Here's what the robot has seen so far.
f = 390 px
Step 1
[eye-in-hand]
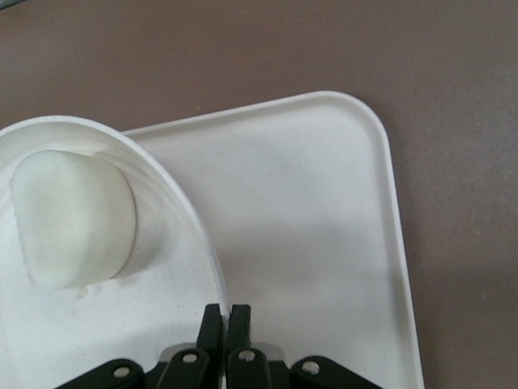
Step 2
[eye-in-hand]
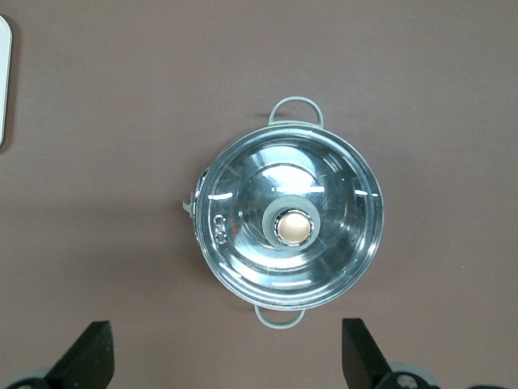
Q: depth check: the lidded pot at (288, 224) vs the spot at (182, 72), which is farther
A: the spot at (182, 72)
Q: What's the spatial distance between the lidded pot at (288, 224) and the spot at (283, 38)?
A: 12.5 inches
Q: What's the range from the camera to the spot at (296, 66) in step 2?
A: 23.8 inches
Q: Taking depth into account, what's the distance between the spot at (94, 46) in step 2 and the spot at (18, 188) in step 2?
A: 10.1 inches
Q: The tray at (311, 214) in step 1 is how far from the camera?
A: 8.5 inches
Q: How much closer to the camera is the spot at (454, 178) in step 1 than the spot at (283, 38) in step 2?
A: 15.7 inches
